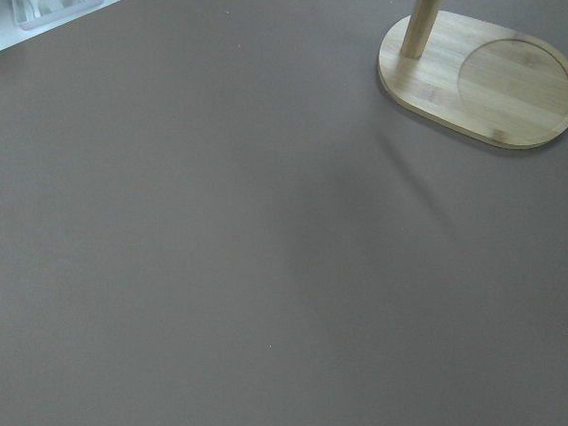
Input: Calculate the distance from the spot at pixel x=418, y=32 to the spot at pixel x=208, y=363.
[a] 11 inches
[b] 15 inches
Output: b
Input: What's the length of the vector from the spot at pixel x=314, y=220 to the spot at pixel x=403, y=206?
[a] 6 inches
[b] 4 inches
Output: b
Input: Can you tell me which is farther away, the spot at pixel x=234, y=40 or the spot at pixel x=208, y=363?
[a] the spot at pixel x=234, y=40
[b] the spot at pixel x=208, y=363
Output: a
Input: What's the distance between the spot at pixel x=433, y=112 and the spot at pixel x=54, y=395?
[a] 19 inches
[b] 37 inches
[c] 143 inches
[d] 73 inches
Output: a
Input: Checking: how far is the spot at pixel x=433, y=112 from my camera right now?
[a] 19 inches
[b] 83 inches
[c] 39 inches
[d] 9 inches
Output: a
